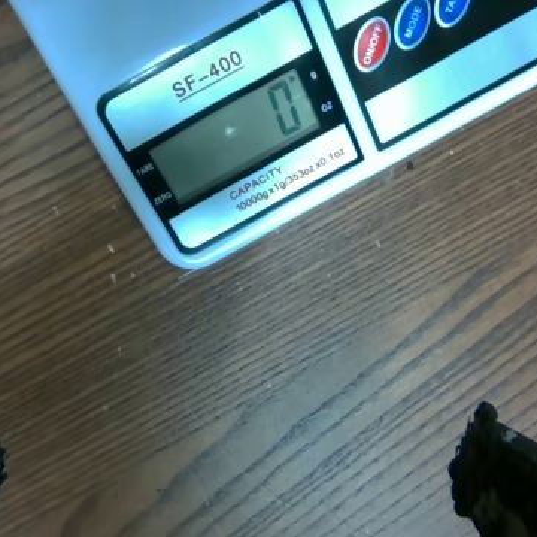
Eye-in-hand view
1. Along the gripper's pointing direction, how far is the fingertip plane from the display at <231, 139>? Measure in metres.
0.082 metres ahead.
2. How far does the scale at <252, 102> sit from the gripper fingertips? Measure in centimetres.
About 10.0 centimetres straight-line.
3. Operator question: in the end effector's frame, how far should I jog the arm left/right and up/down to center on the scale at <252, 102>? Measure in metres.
Go 0.005 metres to the right and 0.053 metres up.
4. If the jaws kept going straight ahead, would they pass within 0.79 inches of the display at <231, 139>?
No.
